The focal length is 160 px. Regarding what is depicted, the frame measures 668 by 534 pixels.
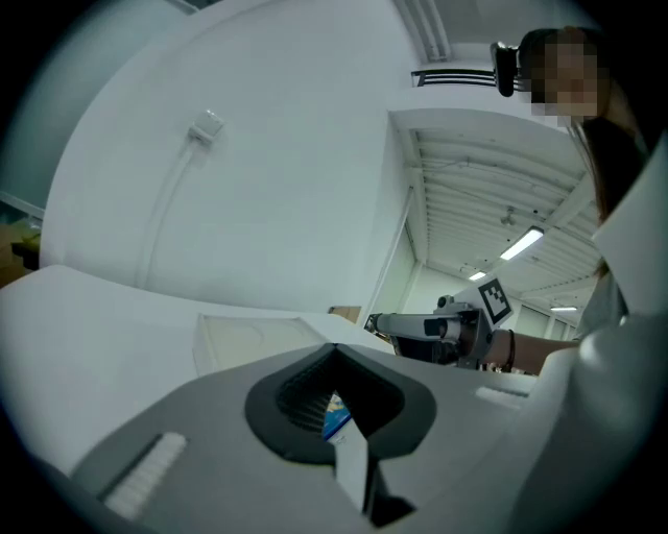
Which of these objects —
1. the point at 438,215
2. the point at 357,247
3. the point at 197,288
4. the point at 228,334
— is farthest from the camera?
the point at 438,215

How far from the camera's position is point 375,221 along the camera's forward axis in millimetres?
1316

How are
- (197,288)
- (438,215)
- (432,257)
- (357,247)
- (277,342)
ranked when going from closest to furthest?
(277,342)
(197,288)
(357,247)
(438,215)
(432,257)

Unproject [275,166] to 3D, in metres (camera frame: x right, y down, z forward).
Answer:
(-0.227, -0.384, 0.522)

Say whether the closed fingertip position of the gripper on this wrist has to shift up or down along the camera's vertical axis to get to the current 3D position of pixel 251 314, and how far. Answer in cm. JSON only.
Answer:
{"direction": "down", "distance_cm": 10.9}

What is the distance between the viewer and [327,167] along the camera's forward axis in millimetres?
721

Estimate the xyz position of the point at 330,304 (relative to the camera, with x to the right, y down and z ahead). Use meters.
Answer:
(-0.030, 0.274, 1.132)

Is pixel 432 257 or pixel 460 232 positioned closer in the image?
pixel 460 232

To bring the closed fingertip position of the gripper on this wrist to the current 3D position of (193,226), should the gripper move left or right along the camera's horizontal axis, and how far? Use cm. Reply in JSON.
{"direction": "left", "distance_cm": 43.9}

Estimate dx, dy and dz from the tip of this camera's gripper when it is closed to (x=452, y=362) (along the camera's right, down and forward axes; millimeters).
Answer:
(154, 79, 57)

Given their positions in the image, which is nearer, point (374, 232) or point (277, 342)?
point (277, 342)

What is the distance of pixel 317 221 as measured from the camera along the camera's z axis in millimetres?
794

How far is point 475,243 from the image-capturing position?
252.2cm

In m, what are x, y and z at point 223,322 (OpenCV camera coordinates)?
(-0.193, 0.098, 0.234)

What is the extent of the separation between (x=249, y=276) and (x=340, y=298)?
783mm

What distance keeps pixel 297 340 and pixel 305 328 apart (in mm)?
64

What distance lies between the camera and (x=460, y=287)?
403.5cm

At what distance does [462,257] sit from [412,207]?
2.316 m

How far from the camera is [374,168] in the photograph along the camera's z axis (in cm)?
105.5

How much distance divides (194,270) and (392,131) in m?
1.721

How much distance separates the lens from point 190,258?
1.304ft

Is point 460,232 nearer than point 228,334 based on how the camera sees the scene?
No

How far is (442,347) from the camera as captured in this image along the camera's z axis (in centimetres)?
17.7

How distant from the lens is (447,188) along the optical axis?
1.771 m

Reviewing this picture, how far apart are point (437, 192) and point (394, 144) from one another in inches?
48.69

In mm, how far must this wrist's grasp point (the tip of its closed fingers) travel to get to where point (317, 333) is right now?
254

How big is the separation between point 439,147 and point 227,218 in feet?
6.820
